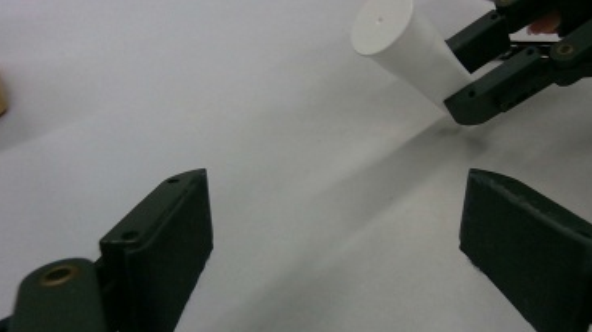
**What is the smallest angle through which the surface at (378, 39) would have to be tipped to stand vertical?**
44 degrees.

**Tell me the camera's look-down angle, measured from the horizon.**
51 degrees.

